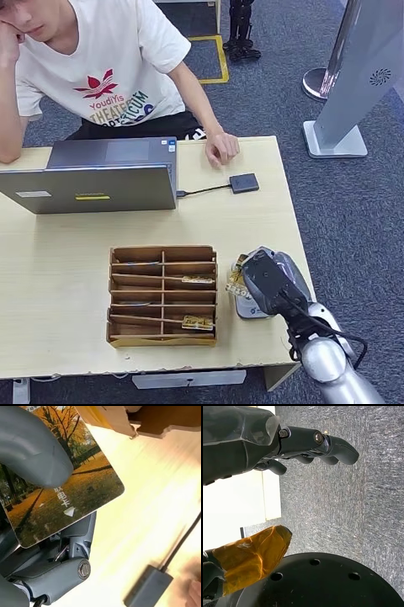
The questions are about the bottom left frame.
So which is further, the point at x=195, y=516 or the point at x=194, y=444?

the point at x=195, y=516

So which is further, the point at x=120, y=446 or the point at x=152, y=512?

the point at x=152, y=512

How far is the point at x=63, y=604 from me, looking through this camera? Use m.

0.325 m

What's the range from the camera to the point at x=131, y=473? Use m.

0.310 m

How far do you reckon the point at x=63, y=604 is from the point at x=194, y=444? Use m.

0.262 m

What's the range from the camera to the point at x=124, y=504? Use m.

0.320 m

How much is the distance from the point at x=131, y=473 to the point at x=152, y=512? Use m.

0.069 m

